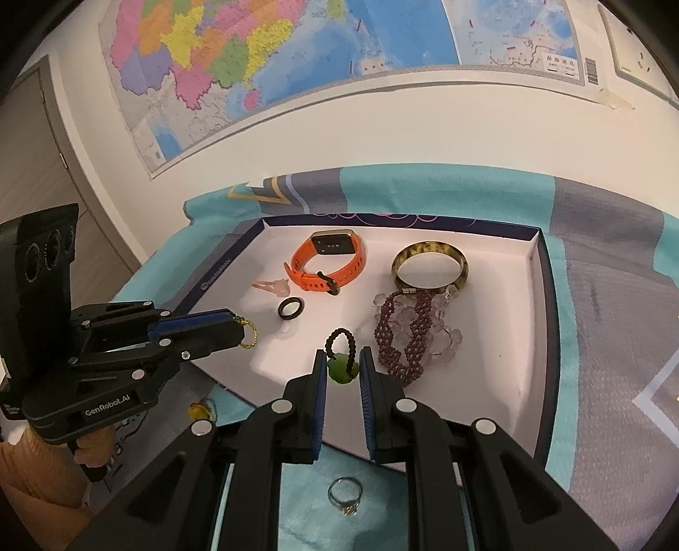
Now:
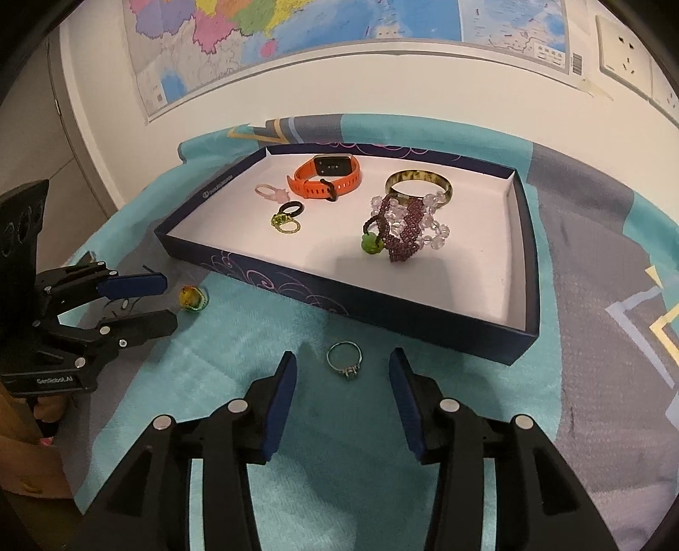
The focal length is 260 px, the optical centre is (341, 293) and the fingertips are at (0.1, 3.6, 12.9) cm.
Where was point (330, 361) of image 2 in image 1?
[332, 497]
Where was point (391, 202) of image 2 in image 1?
[396, 301]
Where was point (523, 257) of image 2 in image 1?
[545, 354]
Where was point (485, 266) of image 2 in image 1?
[501, 375]
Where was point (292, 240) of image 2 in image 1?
[293, 352]
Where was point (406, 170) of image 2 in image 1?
[415, 243]
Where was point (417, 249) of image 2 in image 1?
[423, 370]
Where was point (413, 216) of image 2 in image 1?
[421, 321]
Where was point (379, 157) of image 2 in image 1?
[383, 227]
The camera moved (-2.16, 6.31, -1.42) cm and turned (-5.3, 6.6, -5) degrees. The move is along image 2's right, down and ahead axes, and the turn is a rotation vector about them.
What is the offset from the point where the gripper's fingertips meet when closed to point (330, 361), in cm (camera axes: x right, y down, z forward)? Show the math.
Match in image 1: (332, 497)
Lens distortion: too large to triangulate
Depth ≈ 13.1 cm
Right of the camera = (x - centre x) · depth / focal length = (330 - 341) · 13.1 / 260 = -0.6 cm
Down from the camera = (y - centre y) · depth / focal length = (361 - 293) · 13.1 / 260 = 3.4 cm
From the fingertips = (right, down, depth) - fingertips = (-0.6, 3.4, 13.1) - (0.1, 3.6, 12.9) = (-0.7, -0.2, 0.2) cm
Between the fingers? yes
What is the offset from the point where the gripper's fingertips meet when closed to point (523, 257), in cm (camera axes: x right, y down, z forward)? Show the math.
Match in image 1: (545, 354)
Lens distortion: too large to triangulate
Depth ≈ 13.7 cm
Right of the camera ≈ 11.7 cm
Down from the camera ≈ -2.3 cm
From the fingertips = (right, down, depth) - fingertips = (11.7, -2.3, 13.7) - (0.1, 3.6, 12.9) = (11.6, -5.9, 0.8) cm
Between the fingers? no
